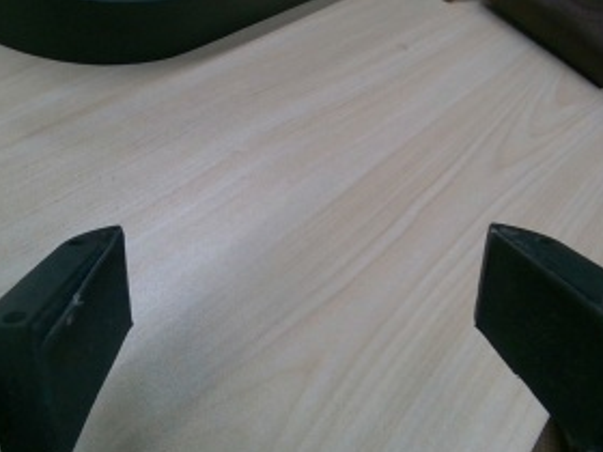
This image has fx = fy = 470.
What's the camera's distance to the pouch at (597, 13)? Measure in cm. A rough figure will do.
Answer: 29 cm
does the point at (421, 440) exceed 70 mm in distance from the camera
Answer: yes
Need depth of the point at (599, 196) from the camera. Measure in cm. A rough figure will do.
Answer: 24 cm
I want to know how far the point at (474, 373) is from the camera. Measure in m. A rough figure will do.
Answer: 0.17 m
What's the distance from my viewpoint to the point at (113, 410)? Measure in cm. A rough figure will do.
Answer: 12 cm
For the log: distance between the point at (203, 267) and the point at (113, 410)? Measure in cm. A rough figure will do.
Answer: 5 cm
